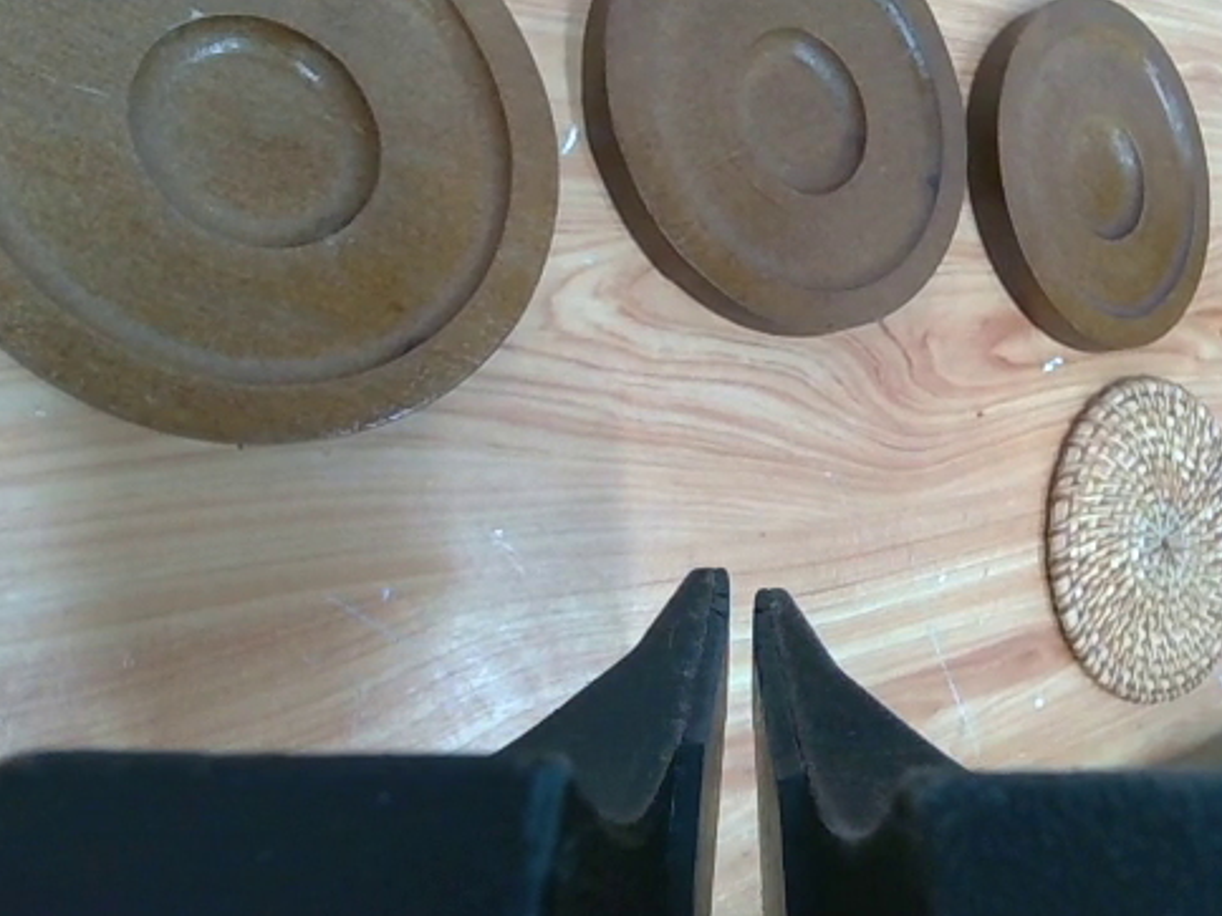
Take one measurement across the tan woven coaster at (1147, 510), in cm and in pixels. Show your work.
Physical span ≈ 10.6 cm
Opposite edges: (1147, 379), (1147, 700)
Span in pixels = 700 − 379 = 321 px
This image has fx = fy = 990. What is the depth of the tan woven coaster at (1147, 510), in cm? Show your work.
Depth = focal length × physical span ÷ span in pixels = 990 × 10.6 ÷ 321 = 32.7 cm
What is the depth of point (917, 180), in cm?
25.9
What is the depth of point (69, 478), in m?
0.16
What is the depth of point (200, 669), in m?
0.17
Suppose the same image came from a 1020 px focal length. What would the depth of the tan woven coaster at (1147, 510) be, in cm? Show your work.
Depth = focal length × physical span ÷ span in pixels = 1020 × 10.6 ÷ 321 = 33.7 cm
